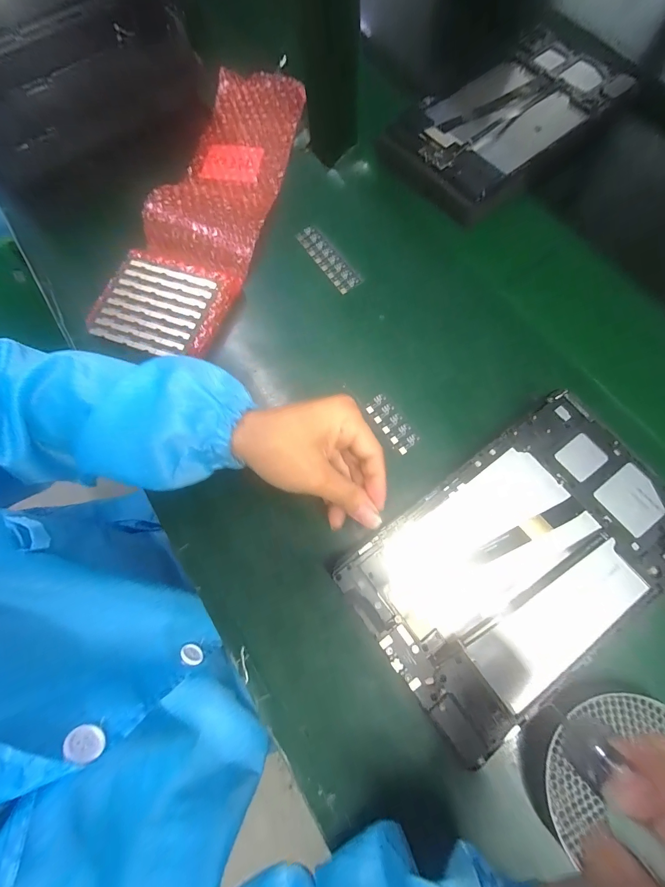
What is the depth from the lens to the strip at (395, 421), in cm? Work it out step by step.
Opposite edges: (370, 400), (411, 449)
Actual size across the line of sight ~ 5.8 cm
Size in the image = sqrt((411 - 370)**2 + (449 - 400)**2) = 64 px
Focal length ~ 340 px
Distance from the camera = focal length * actual size / size in the image = 340 * 5.8 / 64 = 30.8 cm
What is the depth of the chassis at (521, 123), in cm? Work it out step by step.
Opposite edges: (412, 184), (599, 59)
Actual size across the line of sight ~ 25.1 cm
Size in the image = sqrt((599 - 412)**2 + (184 - 59)**2) = 225 px
Distance from the camera = focal length * actual size / size in the image = 340 * 25.1 / 225 = 37.9 cm
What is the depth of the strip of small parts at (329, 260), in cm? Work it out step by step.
Opposite edges: (303, 229), (353, 289)
Actual size across the line of sight ~ 8.4 cm
Size in the image = sqrt((353 - 303)**2 + (289 - 229)**2) = 78 px
Distance from the camera = focal length * actual size / size in the image = 340 * 8.4 / 78 = 36.6 cm
